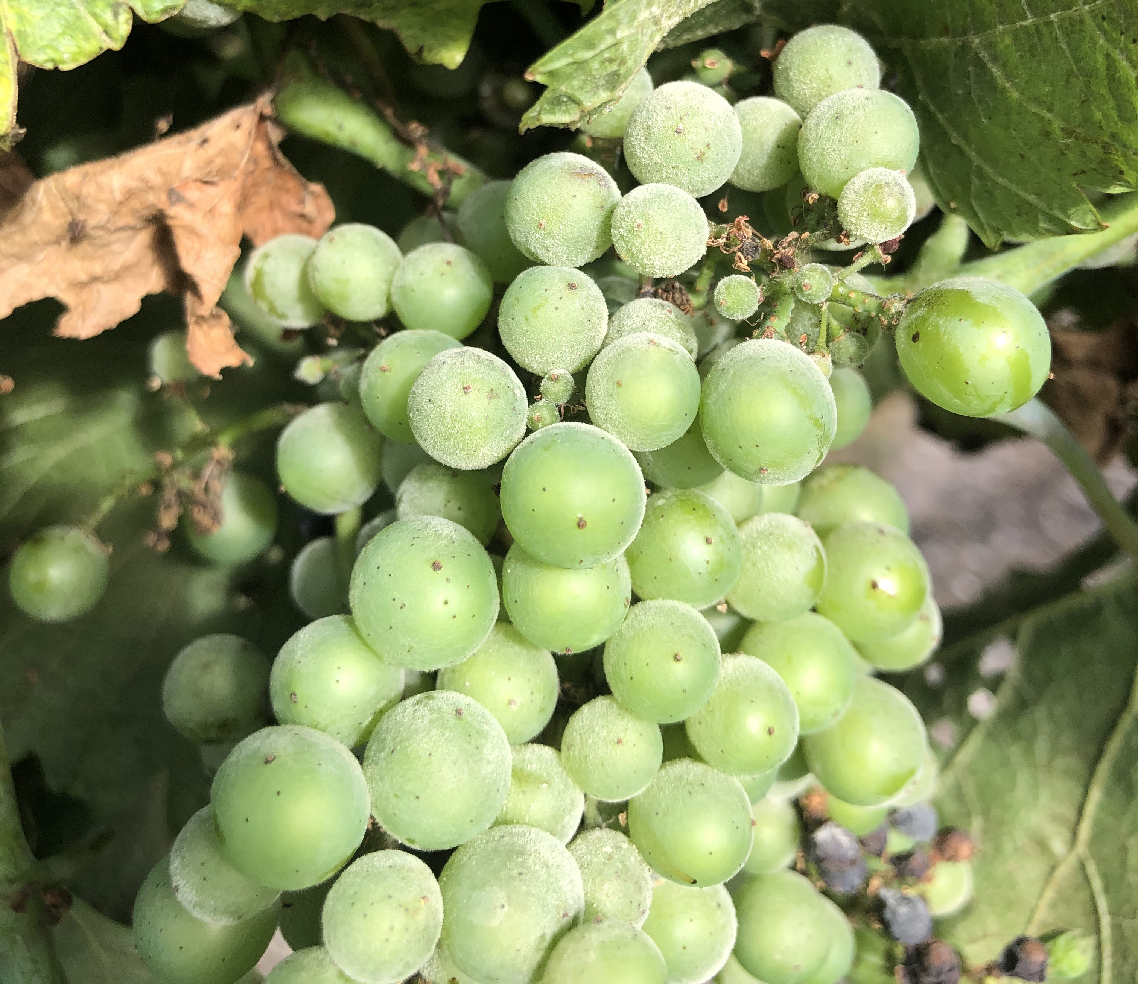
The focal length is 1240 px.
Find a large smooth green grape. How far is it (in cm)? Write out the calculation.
Location: (289, 807)
Edges: (280, 887), (298, 726)
Apparent span = √((298 - 280)² + (887 - 726)²) = 162 px
True span ≈ 1.5 cm
Distance from the camera = focal length · true span / apparent span = 1240 · 1.5 / 162 = 11.5 cm
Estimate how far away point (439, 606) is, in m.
0.11
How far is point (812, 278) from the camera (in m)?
0.12
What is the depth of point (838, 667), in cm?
13.5
